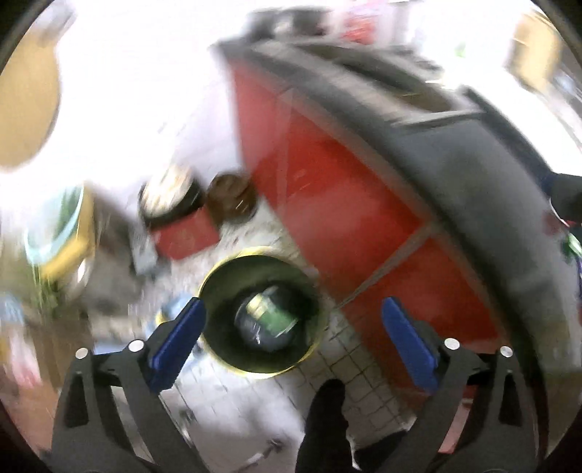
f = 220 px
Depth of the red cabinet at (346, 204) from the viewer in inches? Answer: 17.4 in
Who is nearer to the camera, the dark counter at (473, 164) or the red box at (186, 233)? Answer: the dark counter
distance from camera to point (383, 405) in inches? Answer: 26.3 in
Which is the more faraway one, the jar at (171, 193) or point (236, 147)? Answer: point (236, 147)
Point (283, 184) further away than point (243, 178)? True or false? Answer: false
